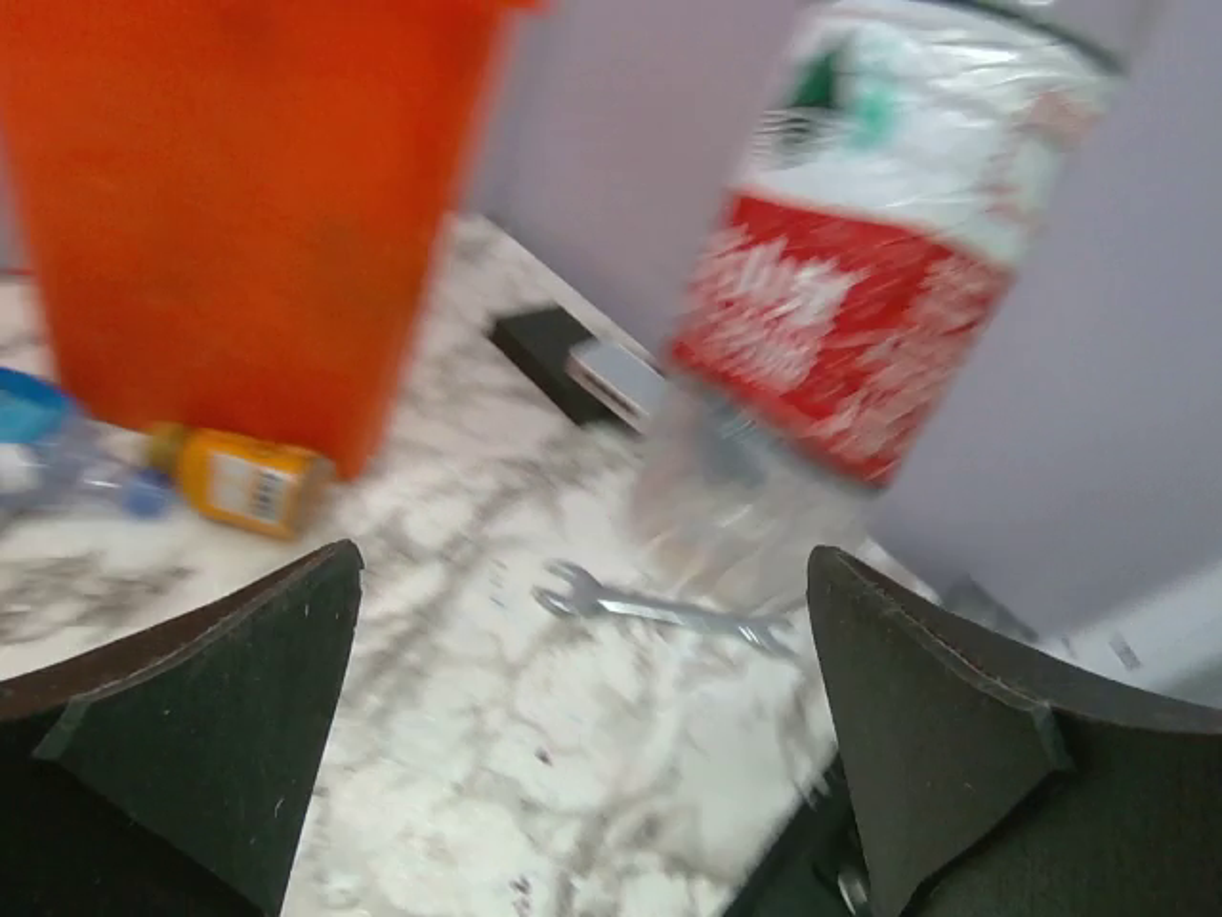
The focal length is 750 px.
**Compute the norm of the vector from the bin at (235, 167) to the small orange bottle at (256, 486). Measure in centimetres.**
Roughly 19.5 centimetres.

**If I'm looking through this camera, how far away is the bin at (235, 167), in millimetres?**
Around 402 millimetres.

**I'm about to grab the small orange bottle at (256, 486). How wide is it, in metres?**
It's about 0.059 metres across.

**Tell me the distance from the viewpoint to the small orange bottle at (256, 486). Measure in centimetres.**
Somewhere near 48.4 centimetres.

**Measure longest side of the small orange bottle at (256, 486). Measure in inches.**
4.5 inches end to end.

